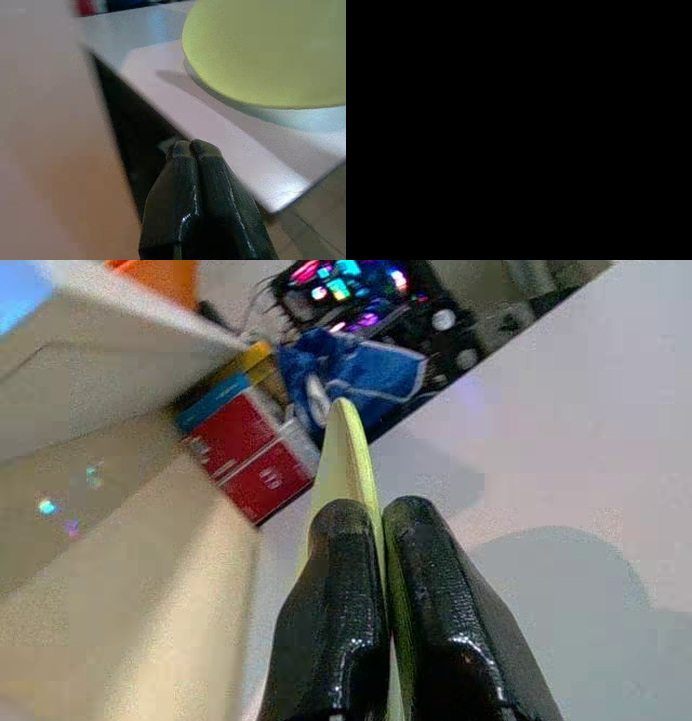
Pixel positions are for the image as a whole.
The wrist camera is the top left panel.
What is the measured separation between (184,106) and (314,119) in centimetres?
11.8

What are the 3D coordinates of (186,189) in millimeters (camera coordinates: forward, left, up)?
(63, -3, -17)

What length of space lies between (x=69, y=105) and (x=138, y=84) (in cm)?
8.9

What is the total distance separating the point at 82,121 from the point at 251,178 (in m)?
0.163

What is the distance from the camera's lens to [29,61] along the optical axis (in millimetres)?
163

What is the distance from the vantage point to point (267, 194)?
0.456 ft

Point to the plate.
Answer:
(270,49)

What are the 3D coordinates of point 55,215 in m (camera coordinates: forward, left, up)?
(0.283, 0.154, -0.110)

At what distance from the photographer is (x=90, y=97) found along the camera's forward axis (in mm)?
207

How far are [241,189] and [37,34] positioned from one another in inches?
6.77

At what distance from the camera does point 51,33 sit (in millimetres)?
160

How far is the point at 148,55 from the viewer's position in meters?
0.337

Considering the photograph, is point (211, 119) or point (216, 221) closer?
point (216, 221)

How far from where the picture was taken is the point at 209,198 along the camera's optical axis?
0.203 feet

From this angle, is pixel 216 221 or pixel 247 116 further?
pixel 247 116

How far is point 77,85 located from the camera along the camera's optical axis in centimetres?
19.3

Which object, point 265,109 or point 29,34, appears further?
point 265,109

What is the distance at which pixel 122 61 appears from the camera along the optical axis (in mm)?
326
